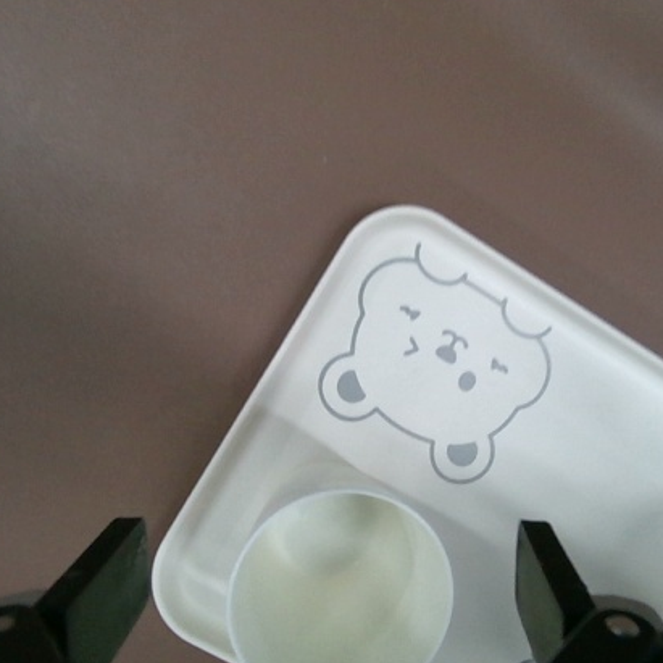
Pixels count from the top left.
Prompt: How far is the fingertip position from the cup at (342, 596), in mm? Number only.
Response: 121

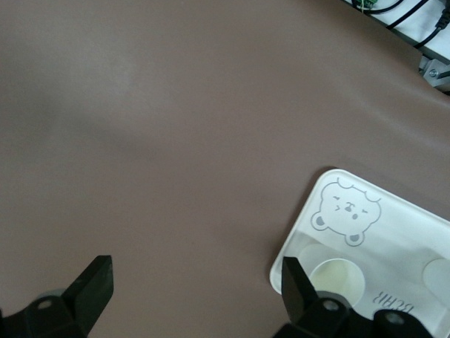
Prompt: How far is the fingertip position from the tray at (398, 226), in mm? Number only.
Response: 420

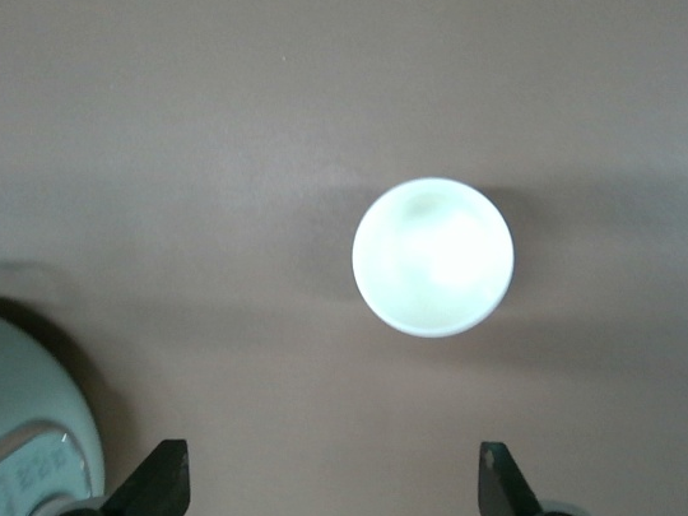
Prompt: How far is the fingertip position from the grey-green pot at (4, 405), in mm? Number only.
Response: 254

